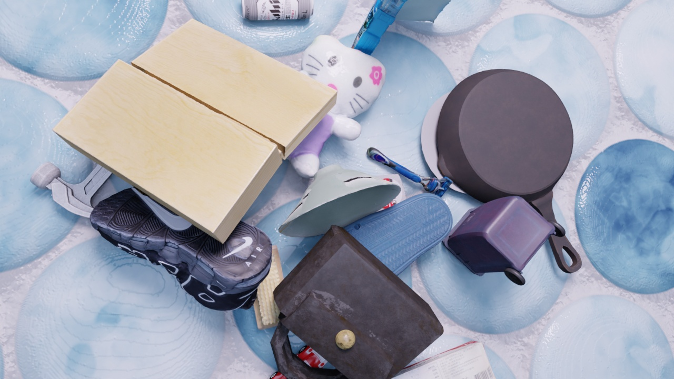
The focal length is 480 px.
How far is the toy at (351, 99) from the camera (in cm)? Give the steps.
Edges: (360, 50), (300, 175)
Real size across the line of sight: about 20.5 cm
Apparent size = sqrt((360 - 300)^2 + (175 - 50)^2) = 139 px
Distance from the camera = focal length * real size / apparent size = 480 * 20.5 / 139 = 70.8 cm
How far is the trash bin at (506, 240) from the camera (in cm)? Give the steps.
Edges: (455, 225), (525, 282)
Real size across the line of sight: about 13.1 cm
Apparent size = sqrt((525 - 455)^2 + (282 - 225)^2) = 90 px
Distance from the camera = focal length * real size / apparent size = 480 * 13.1 / 90 = 69.9 cm
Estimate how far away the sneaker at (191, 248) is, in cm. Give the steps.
Edges: (99, 202), (261, 282)
Real size across the line of sight: about 24.1 cm
Apparent size = sqrt((261 - 99)^2 + (282 - 202)^2) = 181 px
Distance from the camera = focal length * real size / apparent size = 480 * 24.1 / 181 = 63.9 cm
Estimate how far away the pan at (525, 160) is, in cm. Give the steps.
Edges: (548, 86), (560, 267)
Real size across the line of sight: about 28.8 cm
Apparent size = sqrt((560 - 548)^2 + (267 - 86)^2) = 181 px
Distance from the camera = focal length * real size / apparent size = 480 * 28.8 / 181 = 76.4 cm
